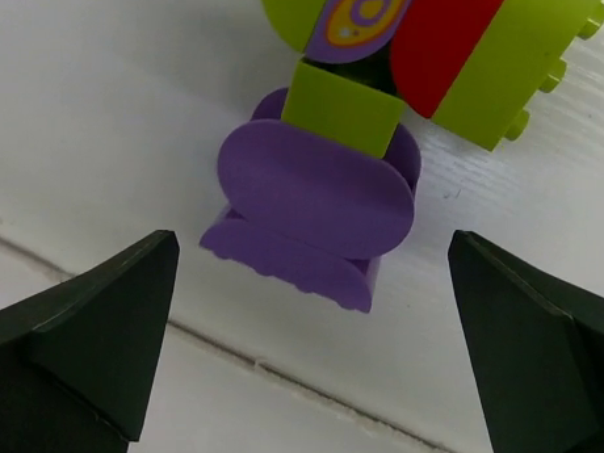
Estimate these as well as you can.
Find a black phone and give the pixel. I can't see the black phone here.
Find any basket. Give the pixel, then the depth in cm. The camera can't see the basket from here.
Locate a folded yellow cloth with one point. This image doesn't seem to have a folded yellow cloth in it.
